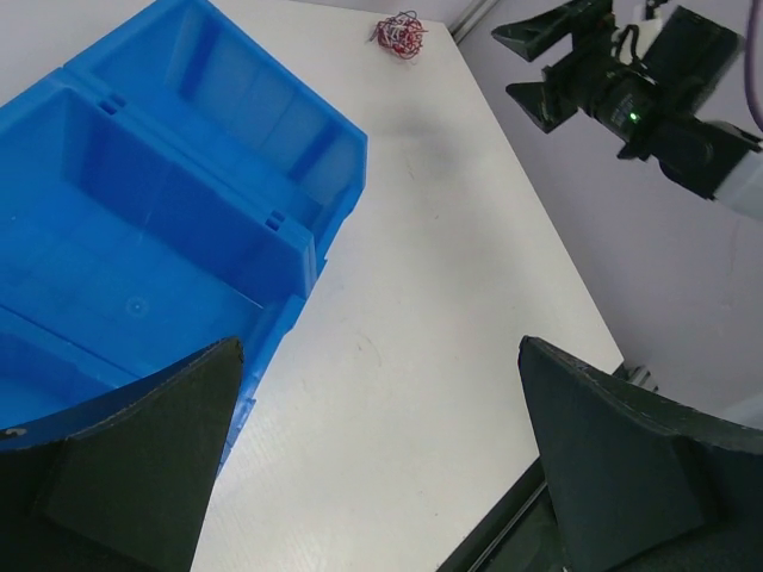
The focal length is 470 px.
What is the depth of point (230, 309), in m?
0.430
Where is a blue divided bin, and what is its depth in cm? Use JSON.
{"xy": [181, 184], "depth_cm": 34.8}
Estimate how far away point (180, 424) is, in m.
0.104
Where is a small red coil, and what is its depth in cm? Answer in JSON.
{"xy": [398, 35], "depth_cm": 70.7}
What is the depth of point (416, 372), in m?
0.538
